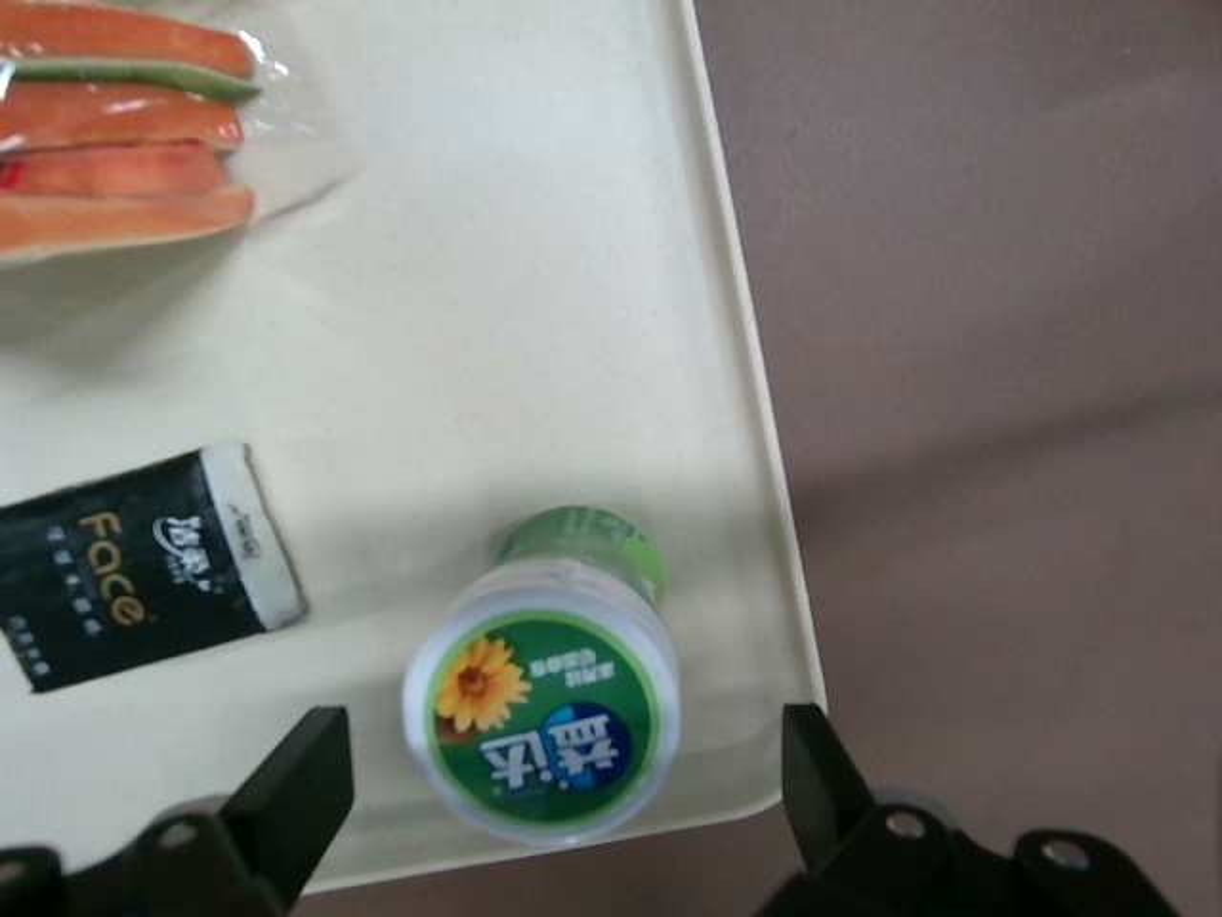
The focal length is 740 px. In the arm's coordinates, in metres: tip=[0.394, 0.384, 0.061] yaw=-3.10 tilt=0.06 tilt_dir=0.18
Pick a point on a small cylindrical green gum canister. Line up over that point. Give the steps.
Small cylindrical green gum canister: at (541, 696)
Spot straight below the gripper: (573, 712)
Error right in the image ≈ -0.004 m
Error up in the image ≈ 0.010 m
Image right, in the arm's axes = (cos(yaw), sin(yaw)) = (cos(-3.10), sin(-3.10)) = (-0.999, -0.042)
Image up, in the arm's axes = (-sin(yaw), cos(yaw)) = (0.042, -0.999)
Move = error right · image right + error up · image up = -0.004 · (-0.999, -0.042) + 0.010 · (0.042, -0.999) = (0.004, -0.010) m
Target = tip + move = (0.394, 0.384) + (0.004, -0.010) = (0.398, 0.374) m
Length of the move = √(0.004² + (-0.010)²) = 0.011 m
Lined up before moving (within 0.02 m)? 0.011 < 0.02, so yes
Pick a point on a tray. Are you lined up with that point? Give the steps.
Tray: at (503, 329)
Spot straight below the gripper: (573, 712)
Error right in the image ≈ -0.027 m
Error up in the image ≈ 0.083 m
Image right, in the arm's axes = (cos(yaw), sin(yaw)) = (cos(-3.10), sin(-3.10)) = (-0.999, -0.042)
Image up, in the arm's axes = (-sin(yaw), cos(yaw)) = (0.042, -0.999)
Move = error right · image right + error up · image up = -0.027 · (-0.999, -0.042) + 0.083 · (0.042, -0.999) = (0.030, -0.082) m
Target = tip + move = (0.394, 0.384) + (0.030, -0.082) = (0.424, 0.302) m
Length of the move = √(0.030² + (-0.082)²) = 0.087 m
Lined up (within 0.02 m)? 0.087 ≥ 0.02, so no
